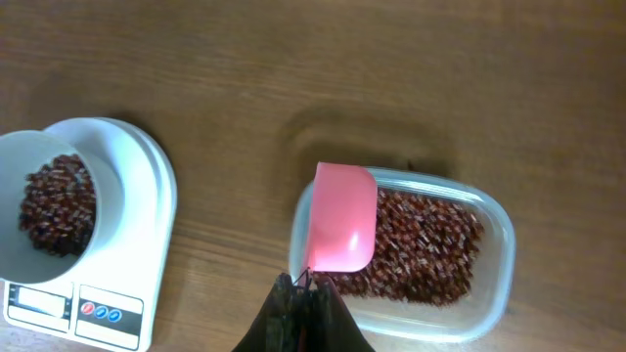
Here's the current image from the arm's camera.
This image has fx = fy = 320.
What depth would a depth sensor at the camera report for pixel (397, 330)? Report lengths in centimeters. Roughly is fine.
23
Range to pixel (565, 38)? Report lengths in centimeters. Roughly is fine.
30
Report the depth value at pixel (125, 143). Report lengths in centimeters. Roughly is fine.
29
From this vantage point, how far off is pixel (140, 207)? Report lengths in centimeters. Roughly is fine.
29
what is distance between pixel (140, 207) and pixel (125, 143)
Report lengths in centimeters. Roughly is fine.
6
